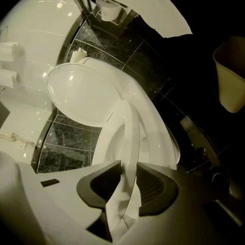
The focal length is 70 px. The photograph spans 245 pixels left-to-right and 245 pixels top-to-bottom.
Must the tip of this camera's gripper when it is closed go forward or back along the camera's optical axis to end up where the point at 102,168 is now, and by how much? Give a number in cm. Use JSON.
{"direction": "back", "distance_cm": 3.1}

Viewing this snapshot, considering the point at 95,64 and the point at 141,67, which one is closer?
the point at 95,64

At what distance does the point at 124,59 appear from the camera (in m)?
0.430

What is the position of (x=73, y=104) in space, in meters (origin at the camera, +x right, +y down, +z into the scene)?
(-0.290, -0.111, 0.387)

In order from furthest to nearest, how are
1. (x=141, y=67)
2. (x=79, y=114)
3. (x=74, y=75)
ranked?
(x=141, y=67) → (x=79, y=114) → (x=74, y=75)

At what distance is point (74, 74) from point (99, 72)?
0.130m

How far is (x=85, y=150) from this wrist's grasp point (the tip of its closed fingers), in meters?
0.630

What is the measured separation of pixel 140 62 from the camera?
1.498 ft

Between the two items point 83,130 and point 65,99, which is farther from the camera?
point 83,130

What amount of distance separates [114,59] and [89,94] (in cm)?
32.7

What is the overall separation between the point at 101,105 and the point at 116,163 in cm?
35.1

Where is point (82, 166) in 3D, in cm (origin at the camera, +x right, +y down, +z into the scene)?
(-33.0, 34.9, 49.5)

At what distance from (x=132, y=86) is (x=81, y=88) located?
0.854ft

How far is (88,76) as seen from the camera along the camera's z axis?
11.48 inches

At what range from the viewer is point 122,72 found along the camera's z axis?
39.7 cm

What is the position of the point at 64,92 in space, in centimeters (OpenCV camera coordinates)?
(-32.6, -17.1, 33.7)

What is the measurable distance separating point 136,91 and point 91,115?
305 millimetres

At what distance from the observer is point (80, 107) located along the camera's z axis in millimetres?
405

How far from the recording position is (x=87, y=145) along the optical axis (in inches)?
25.18

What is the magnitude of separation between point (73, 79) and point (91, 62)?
0.395ft

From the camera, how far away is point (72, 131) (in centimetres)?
63.5

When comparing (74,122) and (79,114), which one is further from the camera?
(74,122)

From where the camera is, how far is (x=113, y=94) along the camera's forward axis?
0.347 meters

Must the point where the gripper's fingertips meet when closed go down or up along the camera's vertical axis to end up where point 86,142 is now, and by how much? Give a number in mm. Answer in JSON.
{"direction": "down", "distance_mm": 134}

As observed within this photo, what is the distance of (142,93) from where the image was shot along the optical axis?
28.4cm

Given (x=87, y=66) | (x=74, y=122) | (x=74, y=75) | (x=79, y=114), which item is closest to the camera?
(x=87, y=66)

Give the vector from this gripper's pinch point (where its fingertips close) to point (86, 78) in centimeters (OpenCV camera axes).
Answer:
(-17.6, -26.4, 19.4)
